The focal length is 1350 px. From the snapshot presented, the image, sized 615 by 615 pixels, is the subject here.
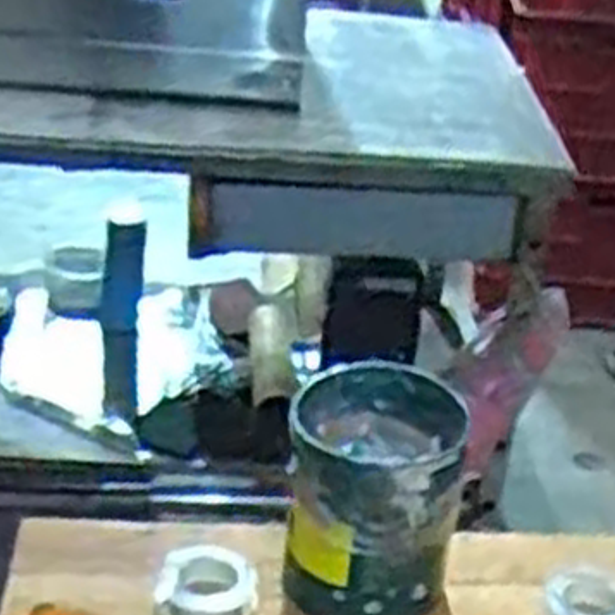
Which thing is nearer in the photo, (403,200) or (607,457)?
(403,200)

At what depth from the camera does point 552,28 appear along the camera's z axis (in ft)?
8.735

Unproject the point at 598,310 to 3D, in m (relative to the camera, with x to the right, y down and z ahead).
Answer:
(0.591, 0.006, 2.713)

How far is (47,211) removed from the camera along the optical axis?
2.738 metres

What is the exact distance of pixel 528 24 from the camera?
2.683 metres

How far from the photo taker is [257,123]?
181.9 cm

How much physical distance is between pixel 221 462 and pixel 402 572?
1077mm

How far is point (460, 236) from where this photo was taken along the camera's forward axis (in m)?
1.826

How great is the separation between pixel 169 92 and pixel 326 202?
25.4 cm

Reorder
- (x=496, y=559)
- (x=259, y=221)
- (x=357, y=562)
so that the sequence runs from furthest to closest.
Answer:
(x=259, y=221) → (x=496, y=559) → (x=357, y=562)

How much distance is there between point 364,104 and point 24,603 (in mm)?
1242

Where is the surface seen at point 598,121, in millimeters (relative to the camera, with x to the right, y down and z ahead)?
(574, -367, 2643)

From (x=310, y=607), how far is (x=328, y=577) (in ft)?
0.093

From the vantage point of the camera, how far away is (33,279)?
2227mm

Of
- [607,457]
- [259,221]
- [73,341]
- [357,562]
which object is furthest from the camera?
[607,457]

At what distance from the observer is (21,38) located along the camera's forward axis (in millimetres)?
1799

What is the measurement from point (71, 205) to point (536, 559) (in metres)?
1.936

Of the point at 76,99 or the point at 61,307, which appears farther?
the point at 61,307

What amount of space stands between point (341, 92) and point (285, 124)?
194 mm

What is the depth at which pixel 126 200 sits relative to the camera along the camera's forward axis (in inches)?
107.78

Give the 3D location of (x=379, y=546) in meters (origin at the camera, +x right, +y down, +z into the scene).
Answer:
(0.044, 0.145, 0.813)

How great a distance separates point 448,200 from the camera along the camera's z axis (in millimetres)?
1748

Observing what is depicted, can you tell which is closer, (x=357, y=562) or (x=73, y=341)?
(x=357, y=562)
